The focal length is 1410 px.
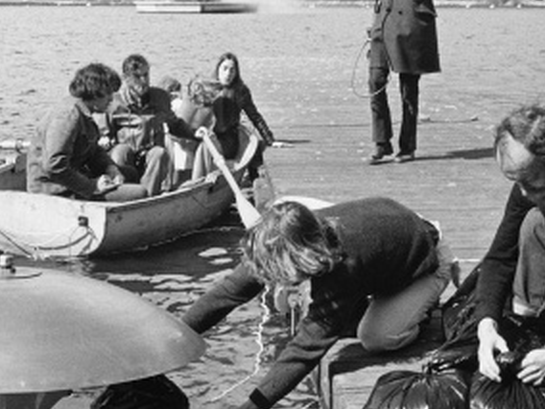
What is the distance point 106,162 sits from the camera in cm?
1169

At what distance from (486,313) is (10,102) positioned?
22978mm

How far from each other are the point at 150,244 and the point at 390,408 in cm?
679

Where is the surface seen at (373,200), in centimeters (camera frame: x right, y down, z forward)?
(45, -2, 629)

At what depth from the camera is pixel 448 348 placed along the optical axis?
559cm

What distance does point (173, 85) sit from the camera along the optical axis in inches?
589

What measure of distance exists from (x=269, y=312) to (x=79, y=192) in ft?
8.22

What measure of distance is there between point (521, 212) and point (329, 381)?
1.23 m

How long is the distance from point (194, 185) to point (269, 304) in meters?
2.77

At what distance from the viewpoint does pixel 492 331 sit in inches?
209

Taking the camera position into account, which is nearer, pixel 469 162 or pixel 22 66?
pixel 469 162

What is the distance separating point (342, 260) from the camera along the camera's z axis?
5744 mm

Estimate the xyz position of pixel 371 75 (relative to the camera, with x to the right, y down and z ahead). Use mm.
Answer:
(846, -1099, 12080)

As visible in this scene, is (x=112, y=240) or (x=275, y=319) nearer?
(x=275, y=319)

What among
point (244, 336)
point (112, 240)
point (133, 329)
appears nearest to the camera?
point (133, 329)

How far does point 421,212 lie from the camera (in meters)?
10.4

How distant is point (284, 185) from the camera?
1196 cm

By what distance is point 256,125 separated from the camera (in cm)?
1377

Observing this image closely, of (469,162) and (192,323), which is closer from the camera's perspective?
(192,323)

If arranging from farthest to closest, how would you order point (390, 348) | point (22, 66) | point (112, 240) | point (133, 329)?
point (22, 66) > point (112, 240) > point (390, 348) > point (133, 329)

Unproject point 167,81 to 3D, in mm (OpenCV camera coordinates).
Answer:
(-1111, -1304, 15013)

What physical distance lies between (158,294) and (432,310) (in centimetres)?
445

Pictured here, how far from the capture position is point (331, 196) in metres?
11.1
